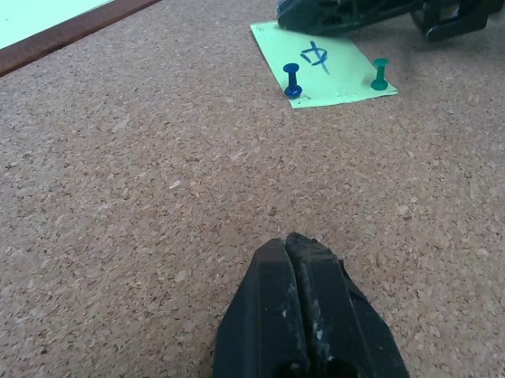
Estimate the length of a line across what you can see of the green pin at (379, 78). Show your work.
Real size ~ 1.4 cm
Opposite edges: (379, 58), (379, 90)
Size in pixels = 90 - 58 = 32 px
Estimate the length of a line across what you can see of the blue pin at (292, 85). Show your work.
Real size ~ 1.5 cm
Opposite edges: (292, 63), (293, 99)
Size in pixels = sqrt((293 - 292)**2 + (99 - 63)**2) = 36 px
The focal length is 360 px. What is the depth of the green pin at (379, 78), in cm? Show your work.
Distance = focal length * real size / size in pixels = 360 * 1.4 / 32 = 15.7 cm
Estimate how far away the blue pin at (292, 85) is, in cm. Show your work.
Distance = focal length * real size / size in pixels = 360 * 1.5 / 36 = 15.0 cm
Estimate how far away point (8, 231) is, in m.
0.108
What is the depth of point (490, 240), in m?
0.112
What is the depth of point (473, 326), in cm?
9.4
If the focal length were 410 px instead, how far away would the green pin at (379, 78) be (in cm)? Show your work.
Distance = focal length * real size / size in pixels = 410 * 1.4 / 32 = 17.9 cm
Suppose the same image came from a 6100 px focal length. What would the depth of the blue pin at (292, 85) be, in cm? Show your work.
Distance = focal length * real size / size in pixels = 6100 * 1.5 / 36 = 254.2 cm
